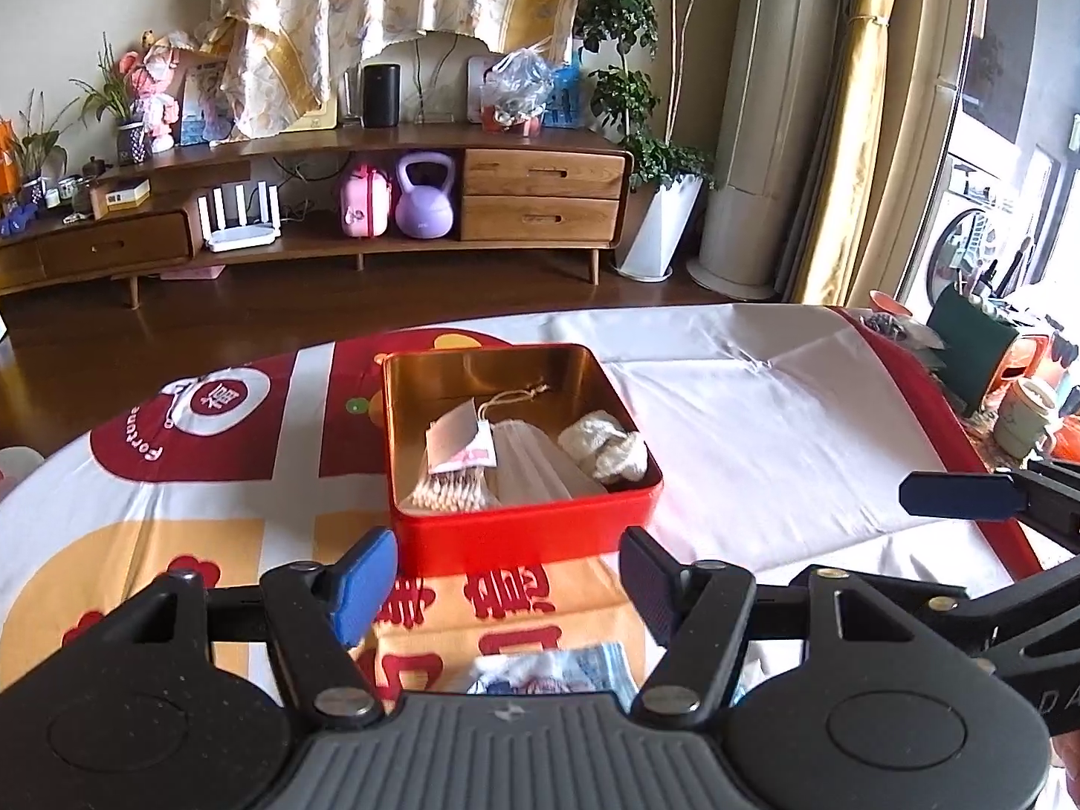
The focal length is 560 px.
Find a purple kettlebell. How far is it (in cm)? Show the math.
Pixel: (424, 212)
Edges: (400, 194), (449, 196)
Size in the image = sqrt((449 - 400)**2 + (196 - 194)**2) = 49 px
Actual size ~ 14.2 cm
Depth = focal length * actual size / size in the image = 560 * 14.2 / 49 = 162.3 cm
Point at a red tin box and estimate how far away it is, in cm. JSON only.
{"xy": [421, 383], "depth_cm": 46.7}
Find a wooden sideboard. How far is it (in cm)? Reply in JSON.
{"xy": [557, 189], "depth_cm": 155.3}
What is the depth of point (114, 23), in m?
1.133
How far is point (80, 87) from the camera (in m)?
1.216
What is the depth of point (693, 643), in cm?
7.1
